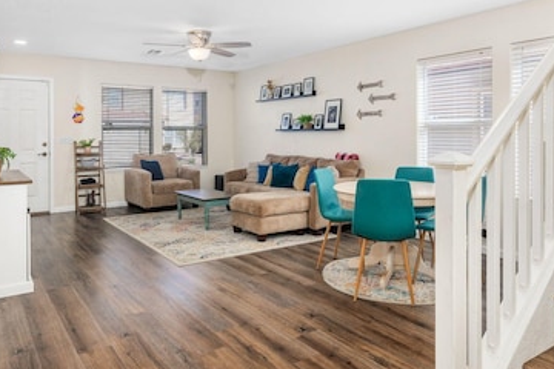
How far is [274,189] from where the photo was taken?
610 cm

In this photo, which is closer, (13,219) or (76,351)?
(76,351)

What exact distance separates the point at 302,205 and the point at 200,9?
8.03 feet

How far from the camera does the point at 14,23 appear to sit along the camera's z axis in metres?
5.00

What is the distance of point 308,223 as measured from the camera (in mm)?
5360

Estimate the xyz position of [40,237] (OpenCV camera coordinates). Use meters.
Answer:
(-2.84, 0.61, 5.50)

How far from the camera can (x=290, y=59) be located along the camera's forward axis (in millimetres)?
7331

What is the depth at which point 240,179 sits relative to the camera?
7.77 metres

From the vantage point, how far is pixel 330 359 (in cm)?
248

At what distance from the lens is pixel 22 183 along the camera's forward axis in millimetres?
3470

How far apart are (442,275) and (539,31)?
3.75 meters

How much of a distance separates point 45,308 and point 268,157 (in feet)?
15.4

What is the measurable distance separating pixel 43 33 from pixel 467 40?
507cm

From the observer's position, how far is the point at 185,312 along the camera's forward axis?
3.14 meters

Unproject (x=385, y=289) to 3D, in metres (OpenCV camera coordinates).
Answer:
(0.83, 0.79, 3.44)

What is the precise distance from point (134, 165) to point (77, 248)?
2.97m

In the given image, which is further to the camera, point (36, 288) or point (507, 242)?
point (36, 288)

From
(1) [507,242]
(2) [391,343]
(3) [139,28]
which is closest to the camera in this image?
(1) [507,242]

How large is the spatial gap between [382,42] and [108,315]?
4.53m

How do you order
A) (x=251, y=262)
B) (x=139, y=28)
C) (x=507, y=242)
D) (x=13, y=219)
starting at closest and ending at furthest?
(x=507, y=242) < (x=13, y=219) < (x=251, y=262) < (x=139, y=28)

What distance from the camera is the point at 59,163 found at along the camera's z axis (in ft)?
23.7

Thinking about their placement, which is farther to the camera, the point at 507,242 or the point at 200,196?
the point at 200,196

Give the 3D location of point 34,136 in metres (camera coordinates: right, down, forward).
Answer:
(-3.79, -0.78, 7.00)
